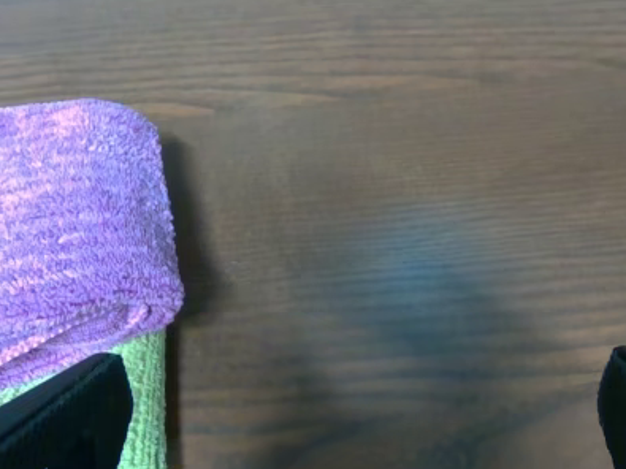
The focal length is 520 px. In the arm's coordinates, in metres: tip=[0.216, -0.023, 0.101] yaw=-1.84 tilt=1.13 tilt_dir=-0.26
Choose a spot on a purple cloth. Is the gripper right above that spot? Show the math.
Purple cloth: pixel (11, 271)
Going straight down, the gripper lands: below the image
Gap right in the image: about -0.110 m
Gap up in the image: about 0.049 m
Image right, in the arm's axes = (cos(yaw), sin(yaw)) = (cos(-1.84), sin(-1.84)) = (-0.266, -0.964)
Image up, in the arm's axes = (-sin(yaw), cos(yaw)) = (0.964, -0.266)
Move = gap right * image right + gap up * image up = -0.110 * (-0.266, -0.964) + 0.049 * (0.964, -0.266) = (0.076, 0.093) m
Goal = tip + move = (0.216, -0.023) + (0.076, 0.093) = (0.292, 0.070) m
Length of the move = sqrt(0.076^2 + 0.093^2) = 0.120 m
Lined up (within 0.02 m)? 0.120 >= 0.02, so no
